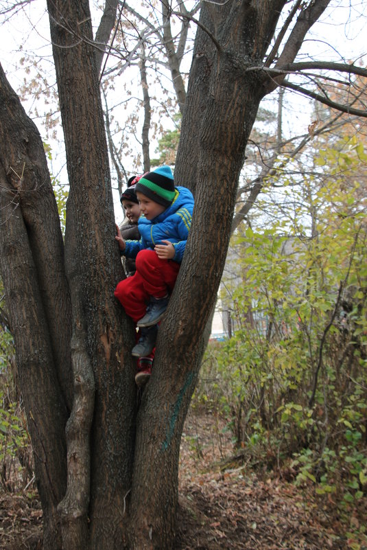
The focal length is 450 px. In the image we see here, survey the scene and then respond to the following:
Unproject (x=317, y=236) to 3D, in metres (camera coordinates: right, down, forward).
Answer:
(1.45, -0.41, 4.88)

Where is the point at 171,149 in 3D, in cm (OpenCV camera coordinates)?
(-34, -346, 1247)

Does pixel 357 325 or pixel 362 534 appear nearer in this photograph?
pixel 362 534

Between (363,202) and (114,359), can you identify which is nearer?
(114,359)

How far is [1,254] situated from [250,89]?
195 centimetres

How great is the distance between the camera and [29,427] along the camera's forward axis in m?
2.94

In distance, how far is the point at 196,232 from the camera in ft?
8.75

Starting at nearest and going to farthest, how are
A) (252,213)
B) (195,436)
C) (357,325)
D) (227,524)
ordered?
(227,524), (357,325), (195,436), (252,213)

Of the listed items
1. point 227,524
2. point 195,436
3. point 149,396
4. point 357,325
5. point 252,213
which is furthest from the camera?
point 252,213

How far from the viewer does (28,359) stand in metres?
2.95

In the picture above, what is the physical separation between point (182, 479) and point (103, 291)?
2838mm

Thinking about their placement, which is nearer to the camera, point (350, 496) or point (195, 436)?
point (350, 496)

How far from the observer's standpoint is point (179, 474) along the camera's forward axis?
5.59 meters

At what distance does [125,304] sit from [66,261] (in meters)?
0.52

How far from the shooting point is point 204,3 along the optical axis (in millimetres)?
3742

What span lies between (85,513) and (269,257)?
295 cm

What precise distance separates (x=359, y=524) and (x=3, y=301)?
436cm

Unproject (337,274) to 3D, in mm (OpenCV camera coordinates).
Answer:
(1519, -7, 4453)

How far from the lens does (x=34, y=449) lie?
9.66ft

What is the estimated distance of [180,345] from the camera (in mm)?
2779

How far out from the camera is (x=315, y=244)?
4.47m

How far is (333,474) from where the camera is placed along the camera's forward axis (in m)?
4.14

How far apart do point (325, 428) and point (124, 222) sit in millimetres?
2793
